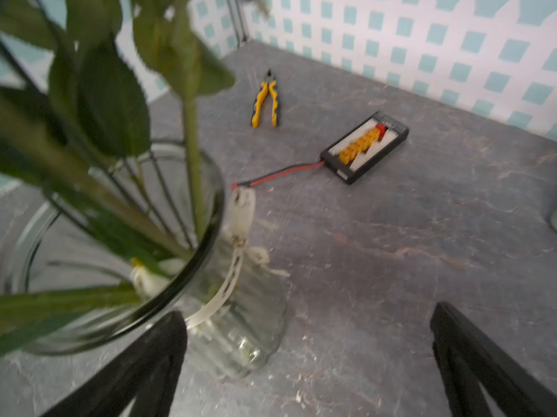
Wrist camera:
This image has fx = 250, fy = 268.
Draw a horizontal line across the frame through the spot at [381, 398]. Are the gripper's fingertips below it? No.
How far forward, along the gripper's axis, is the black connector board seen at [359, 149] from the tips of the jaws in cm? Approximately 31.8 centimetres.
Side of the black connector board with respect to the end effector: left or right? Confirmed: right.
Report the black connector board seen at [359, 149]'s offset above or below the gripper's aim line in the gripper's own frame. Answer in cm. Shift 3.5 centimetres down.
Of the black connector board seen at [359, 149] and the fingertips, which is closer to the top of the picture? The black connector board seen at [359, 149] is nearer the top of the picture than the fingertips.
